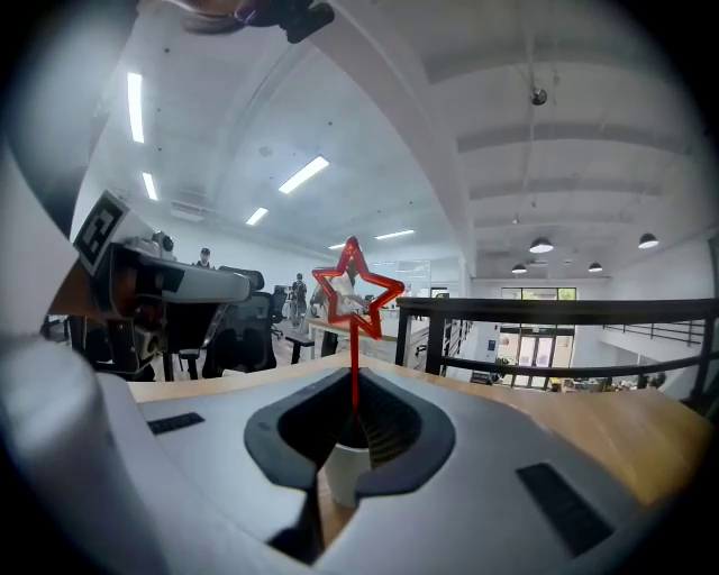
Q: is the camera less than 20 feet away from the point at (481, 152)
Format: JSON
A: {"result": true}
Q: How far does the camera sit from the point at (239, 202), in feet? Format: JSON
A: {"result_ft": 14.2}
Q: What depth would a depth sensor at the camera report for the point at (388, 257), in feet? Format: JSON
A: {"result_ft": 20.6}
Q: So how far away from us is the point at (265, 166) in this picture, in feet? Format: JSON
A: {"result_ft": 10.2}
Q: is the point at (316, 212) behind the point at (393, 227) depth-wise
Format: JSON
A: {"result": false}
